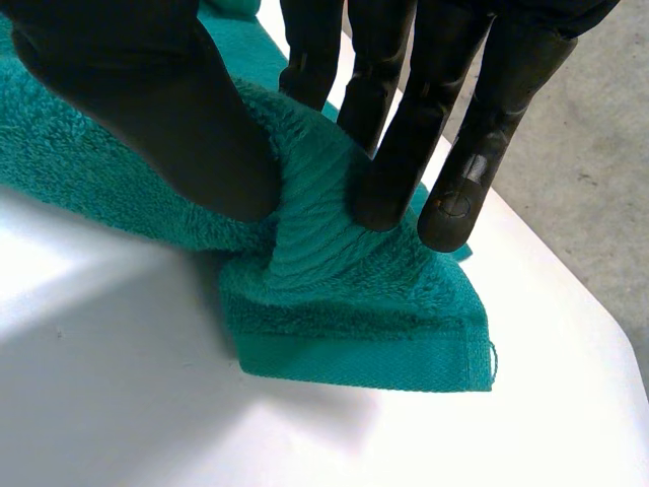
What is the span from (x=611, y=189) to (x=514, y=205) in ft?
0.434

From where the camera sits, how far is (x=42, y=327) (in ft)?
0.454

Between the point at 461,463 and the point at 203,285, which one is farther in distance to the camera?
the point at 461,463

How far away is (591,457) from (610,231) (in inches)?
15.95

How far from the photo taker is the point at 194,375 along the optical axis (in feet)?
0.527

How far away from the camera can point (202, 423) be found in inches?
6.00

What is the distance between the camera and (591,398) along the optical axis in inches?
15.13

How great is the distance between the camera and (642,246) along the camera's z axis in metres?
0.585

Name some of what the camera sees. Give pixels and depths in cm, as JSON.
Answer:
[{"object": "grey floor", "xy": [568, 234], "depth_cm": 62.9}]

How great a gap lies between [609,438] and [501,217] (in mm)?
310

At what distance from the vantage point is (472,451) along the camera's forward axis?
234 millimetres

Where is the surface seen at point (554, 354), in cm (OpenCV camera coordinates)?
(23.0, 11.3, 39.1)

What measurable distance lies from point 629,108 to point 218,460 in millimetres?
662

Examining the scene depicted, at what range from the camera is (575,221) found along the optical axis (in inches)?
24.31

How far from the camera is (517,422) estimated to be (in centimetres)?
28.1

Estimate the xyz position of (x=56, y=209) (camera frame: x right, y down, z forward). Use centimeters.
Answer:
(-10.9, -1.3, 16.3)

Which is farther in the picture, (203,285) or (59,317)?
(203,285)
